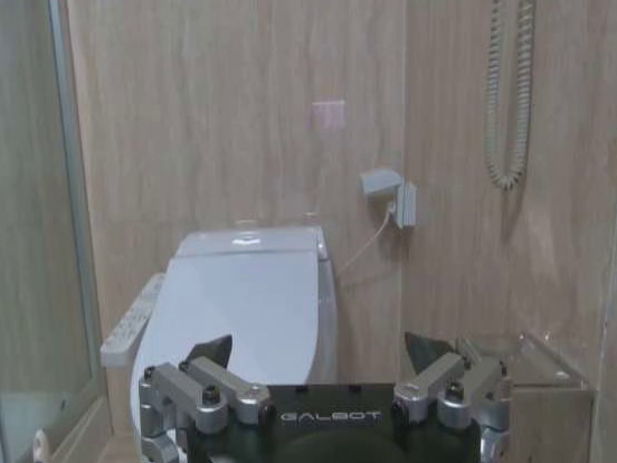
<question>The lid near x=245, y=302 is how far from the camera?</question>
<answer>Approximately 0.795 meters</answer>
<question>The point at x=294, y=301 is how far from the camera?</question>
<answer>Approximately 0.802 meters</answer>
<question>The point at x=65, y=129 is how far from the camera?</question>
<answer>Approximately 1.160 meters</answer>
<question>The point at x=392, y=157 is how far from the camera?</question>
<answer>Approximately 1.187 meters</answer>
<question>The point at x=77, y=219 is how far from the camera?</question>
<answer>Approximately 1.196 meters</answer>
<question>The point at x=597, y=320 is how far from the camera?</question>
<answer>Approximately 0.387 meters</answer>
